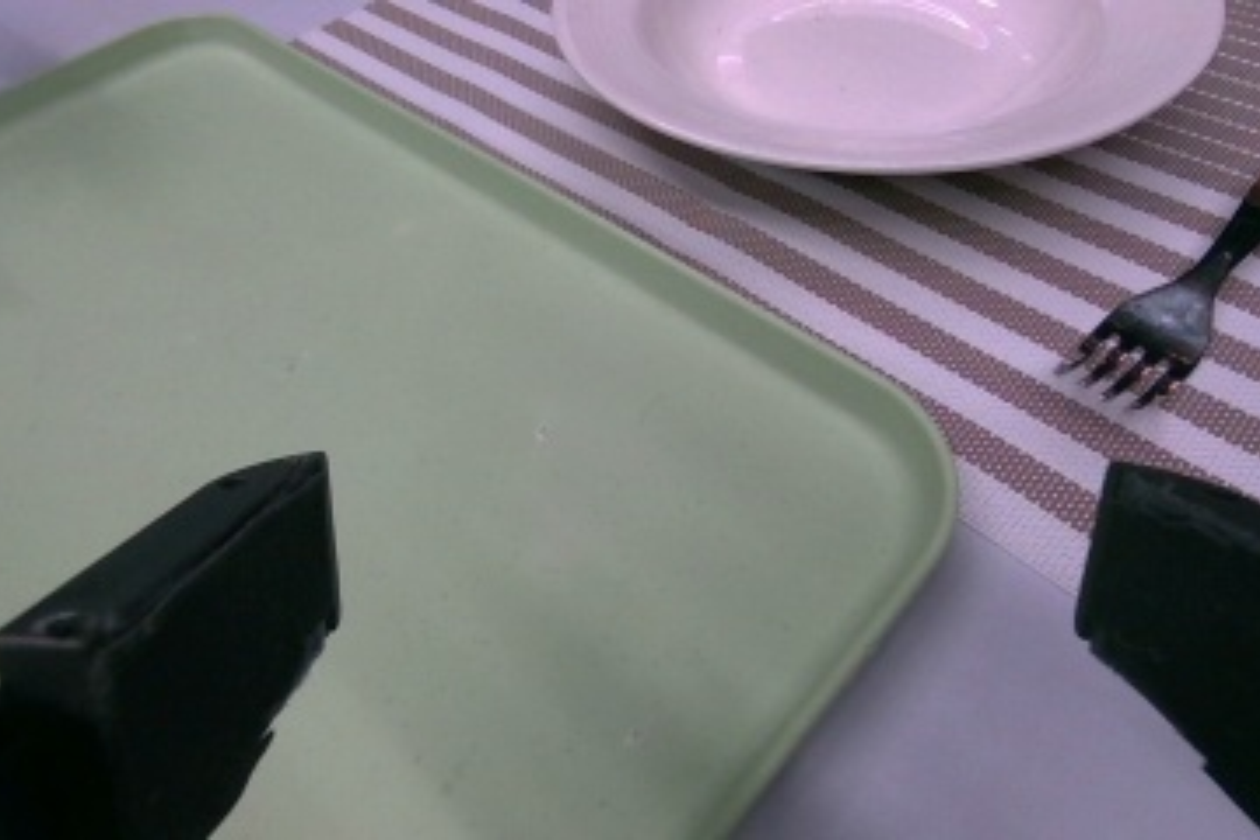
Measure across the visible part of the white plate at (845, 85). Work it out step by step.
Physical size ≈ 16.1 cm
Edges: (593, 87), (1184, 87)
Size in pixels = 1184 - 593 = 591 px
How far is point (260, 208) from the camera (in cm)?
25.9
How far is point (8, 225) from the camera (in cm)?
26.7
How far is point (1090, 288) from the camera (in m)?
0.21
